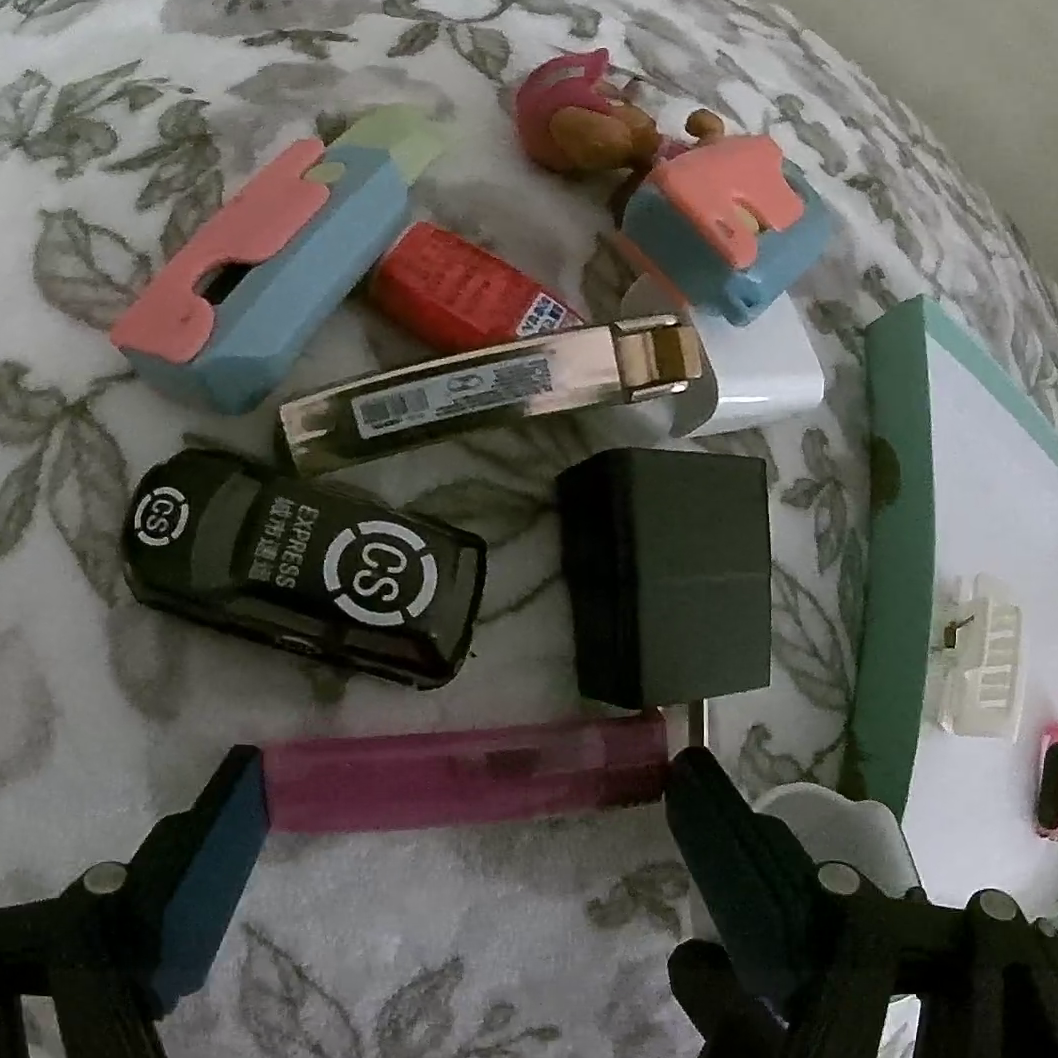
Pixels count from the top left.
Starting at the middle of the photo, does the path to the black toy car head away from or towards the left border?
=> Towards.
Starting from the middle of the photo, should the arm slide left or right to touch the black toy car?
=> Left.
